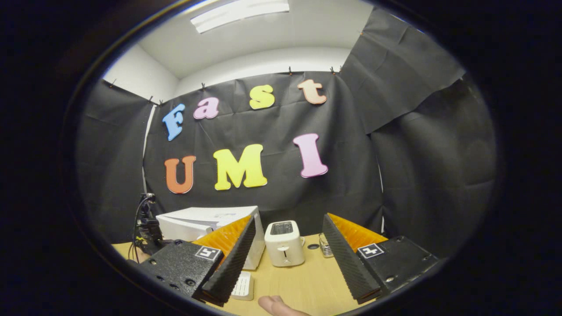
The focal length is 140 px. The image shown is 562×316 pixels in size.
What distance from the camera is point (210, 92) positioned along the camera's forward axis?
979 millimetres

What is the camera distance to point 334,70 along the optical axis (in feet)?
3.430

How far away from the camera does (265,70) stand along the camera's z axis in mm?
1250

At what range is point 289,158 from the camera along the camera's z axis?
0.882m

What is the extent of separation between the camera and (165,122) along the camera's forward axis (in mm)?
864

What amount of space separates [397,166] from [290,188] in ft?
2.188

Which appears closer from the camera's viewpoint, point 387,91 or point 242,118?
point 387,91

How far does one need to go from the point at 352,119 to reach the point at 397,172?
53.7cm

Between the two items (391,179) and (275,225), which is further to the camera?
(391,179)

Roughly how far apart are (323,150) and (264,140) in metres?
0.391

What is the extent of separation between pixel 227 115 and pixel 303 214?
3.109 ft

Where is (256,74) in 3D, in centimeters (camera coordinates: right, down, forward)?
(-26.7, -99.6, 116.5)

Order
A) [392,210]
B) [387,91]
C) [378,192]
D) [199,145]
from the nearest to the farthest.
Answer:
[387,91]
[392,210]
[378,192]
[199,145]

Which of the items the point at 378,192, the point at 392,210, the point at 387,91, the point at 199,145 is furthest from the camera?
the point at 199,145

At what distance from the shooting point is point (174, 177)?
32.26 inches

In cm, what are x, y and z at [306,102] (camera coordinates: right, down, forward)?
(17.6, -49.7, 95.8)

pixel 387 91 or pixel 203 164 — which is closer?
pixel 387 91

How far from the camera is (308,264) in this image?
394 mm

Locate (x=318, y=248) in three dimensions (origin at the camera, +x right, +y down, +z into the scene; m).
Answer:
(0.164, 0.458, 0.521)

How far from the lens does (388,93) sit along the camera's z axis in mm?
548

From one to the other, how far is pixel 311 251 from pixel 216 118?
1.139 m

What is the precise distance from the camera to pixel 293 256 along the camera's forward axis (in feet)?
1.283

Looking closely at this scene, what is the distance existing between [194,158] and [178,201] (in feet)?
1.261
